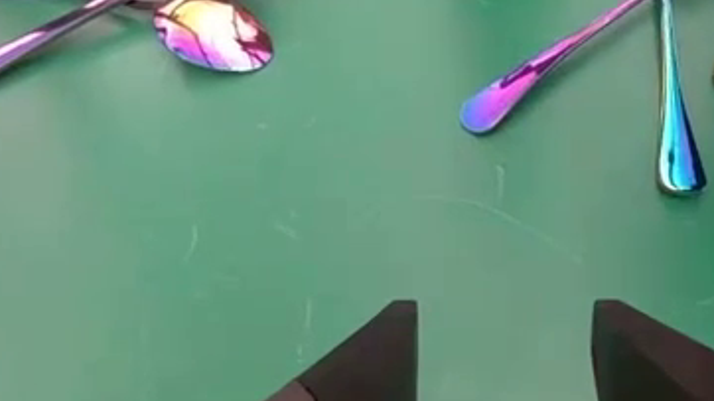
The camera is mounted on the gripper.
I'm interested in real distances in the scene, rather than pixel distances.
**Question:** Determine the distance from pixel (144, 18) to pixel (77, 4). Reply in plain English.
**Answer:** Measured in 3D, the distance from pixel (144, 18) to pixel (77, 4) is 0.046 meters.

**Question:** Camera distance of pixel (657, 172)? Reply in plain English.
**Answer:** The camera is separated from pixel (657, 172) by 0.240 meters.

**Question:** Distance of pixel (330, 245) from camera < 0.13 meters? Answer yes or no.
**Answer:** No

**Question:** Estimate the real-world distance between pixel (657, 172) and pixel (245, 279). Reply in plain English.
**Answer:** The distance of pixel (657, 172) from pixel (245, 279) is about 0.166 meters.

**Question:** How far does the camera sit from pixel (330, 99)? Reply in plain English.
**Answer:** The distance from the camera to pixel (330, 99) is 0.299 meters.

